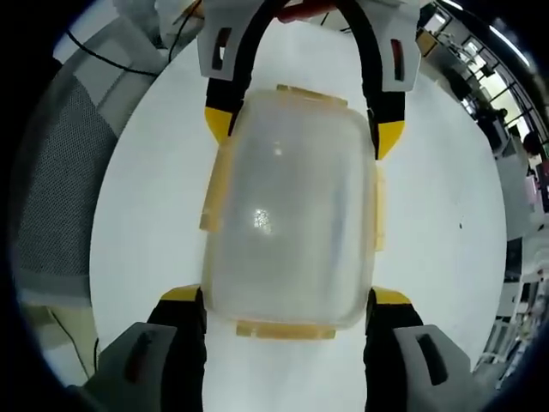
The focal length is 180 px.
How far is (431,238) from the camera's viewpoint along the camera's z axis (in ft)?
0.66

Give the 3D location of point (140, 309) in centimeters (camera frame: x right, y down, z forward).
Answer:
(-16.2, 11.7, 13.9)

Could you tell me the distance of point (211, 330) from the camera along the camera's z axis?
0.484 ft

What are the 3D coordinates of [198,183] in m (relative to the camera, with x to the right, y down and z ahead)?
(-0.086, -0.027, 0.176)

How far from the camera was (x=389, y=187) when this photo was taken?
0.667 feet

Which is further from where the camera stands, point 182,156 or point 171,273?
point 182,156

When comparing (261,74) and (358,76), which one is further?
(358,76)

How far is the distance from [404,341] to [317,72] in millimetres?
334

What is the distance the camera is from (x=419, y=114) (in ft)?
0.84

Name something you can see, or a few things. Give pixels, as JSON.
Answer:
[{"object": "grey mesh", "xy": [60, 172]}, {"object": "side latch", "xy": [379, 209]}]

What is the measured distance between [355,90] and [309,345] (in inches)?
14.36

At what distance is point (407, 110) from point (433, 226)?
222mm

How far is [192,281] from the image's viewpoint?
15.6 centimetres

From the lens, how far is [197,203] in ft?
0.56

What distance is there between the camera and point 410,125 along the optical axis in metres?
0.24

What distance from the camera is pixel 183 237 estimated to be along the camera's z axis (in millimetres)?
164

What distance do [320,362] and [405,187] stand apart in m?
0.25

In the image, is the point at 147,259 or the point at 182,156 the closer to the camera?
the point at 147,259
